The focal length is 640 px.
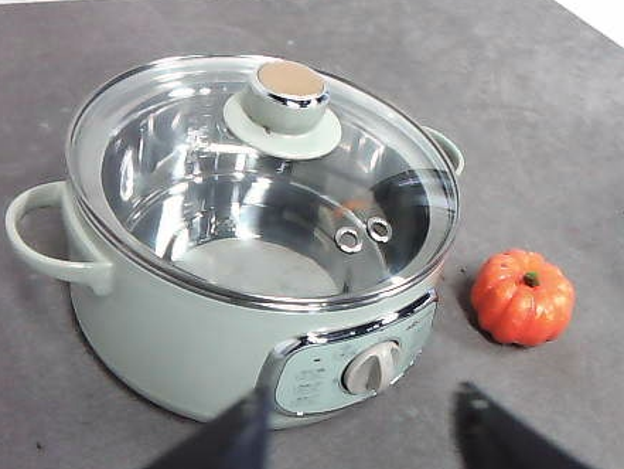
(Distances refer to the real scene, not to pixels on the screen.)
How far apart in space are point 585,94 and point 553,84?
0.045 meters

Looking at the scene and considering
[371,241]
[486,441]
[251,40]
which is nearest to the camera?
[486,441]

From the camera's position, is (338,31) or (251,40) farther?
(338,31)

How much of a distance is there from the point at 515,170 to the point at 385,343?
0.413 meters

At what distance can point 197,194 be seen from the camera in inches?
19.47

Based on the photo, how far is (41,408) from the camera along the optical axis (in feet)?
1.355

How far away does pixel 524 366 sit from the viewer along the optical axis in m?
0.502

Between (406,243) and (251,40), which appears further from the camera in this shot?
(251,40)

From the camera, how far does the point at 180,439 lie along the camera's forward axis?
1.352ft

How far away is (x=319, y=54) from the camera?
819 mm

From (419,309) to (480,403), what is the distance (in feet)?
0.845

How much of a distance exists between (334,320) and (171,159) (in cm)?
19.2

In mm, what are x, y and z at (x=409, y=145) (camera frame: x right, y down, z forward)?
(71, -65, 466)

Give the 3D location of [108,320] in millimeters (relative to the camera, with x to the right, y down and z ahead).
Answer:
(-118, 51, 383)

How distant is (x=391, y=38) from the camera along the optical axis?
895 millimetres

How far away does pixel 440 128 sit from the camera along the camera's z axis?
0.746 m

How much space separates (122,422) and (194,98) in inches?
8.80

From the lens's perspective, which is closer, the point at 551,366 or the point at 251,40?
the point at 551,366

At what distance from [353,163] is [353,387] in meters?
0.184

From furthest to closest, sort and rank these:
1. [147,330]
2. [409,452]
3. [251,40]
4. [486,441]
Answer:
[251,40]
[409,452]
[147,330]
[486,441]

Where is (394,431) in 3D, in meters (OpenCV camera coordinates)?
(0.057, 0.138, 0.439)

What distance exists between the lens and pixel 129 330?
0.372m

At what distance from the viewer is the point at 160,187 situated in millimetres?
462
